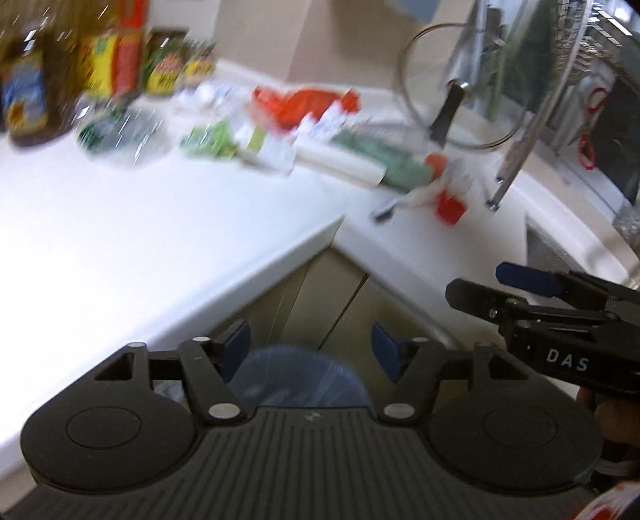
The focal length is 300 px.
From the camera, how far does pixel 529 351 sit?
10.2 centimetres

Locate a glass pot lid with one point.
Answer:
(456, 80)

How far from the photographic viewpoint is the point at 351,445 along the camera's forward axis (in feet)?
0.162

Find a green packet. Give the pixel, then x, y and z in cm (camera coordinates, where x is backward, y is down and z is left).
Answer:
[392,166], at (-33.4, -10.3, -9.5)

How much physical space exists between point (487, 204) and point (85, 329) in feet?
1.896

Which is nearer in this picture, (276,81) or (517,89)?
(276,81)

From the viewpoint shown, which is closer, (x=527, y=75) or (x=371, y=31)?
(x=371, y=31)

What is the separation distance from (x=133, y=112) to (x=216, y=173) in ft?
0.484

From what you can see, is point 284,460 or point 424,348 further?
point 424,348

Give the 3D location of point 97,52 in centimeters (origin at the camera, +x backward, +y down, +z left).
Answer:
(-26.9, -29.2, 31.4)

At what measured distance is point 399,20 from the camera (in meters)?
0.482

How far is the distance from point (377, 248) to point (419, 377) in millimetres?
215

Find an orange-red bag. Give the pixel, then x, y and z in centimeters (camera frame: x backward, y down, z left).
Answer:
(304, 100), at (-38.9, -22.0, 1.1)

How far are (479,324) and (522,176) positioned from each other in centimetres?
58.5

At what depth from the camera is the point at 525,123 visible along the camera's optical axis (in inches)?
22.37

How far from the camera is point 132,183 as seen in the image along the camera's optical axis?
0.246 metres

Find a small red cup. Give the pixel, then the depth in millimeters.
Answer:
(452, 204), 355 millimeters

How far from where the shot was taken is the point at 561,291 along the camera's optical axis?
0.145 metres

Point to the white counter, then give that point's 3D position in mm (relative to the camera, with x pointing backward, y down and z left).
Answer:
(120, 224), at (-207, -23, 158)

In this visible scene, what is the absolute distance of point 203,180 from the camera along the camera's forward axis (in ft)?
0.908

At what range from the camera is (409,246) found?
293 mm

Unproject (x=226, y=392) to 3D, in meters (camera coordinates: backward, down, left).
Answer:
(-0.068, 0.036, 0.022)
